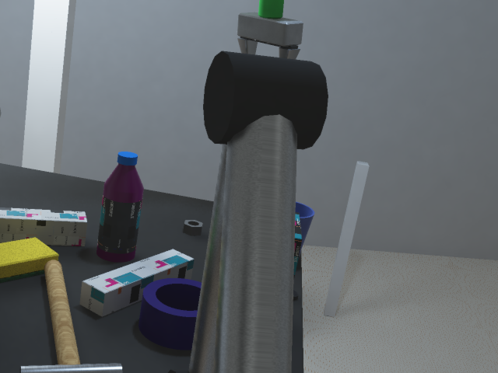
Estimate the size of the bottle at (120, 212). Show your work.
Real size ~ 17.3 cm
Edge pixels: (114, 261), (128, 151)
Apparent size = sqrt((128 - 114)**2 + (261 - 151)**2) = 111 px
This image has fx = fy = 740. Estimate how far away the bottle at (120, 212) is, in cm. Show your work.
Depth = focal length * real size / apparent size = 740 * 17.3 / 111 = 115.3 cm
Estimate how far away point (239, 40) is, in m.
1.416
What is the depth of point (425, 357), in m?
2.972
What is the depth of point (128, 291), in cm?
102.5
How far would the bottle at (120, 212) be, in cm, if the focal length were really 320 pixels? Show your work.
Depth = focal length * real size / apparent size = 320 * 17.3 / 111 = 49.9 cm
